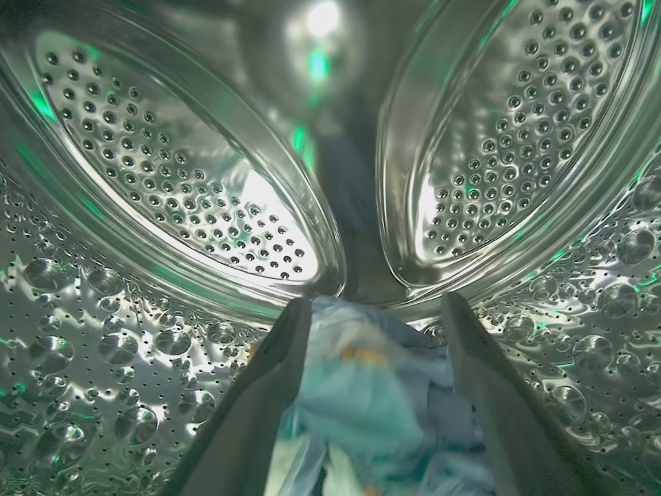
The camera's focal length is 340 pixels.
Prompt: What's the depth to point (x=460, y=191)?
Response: Maybe 0.245 m.

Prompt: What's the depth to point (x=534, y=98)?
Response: Maybe 0.210 m.

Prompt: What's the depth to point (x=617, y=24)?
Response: Maybe 0.176 m.

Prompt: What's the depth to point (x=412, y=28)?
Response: Maybe 0.186 m.

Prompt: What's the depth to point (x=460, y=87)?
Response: Maybe 0.209 m.

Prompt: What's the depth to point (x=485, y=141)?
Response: Maybe 0.229 m.

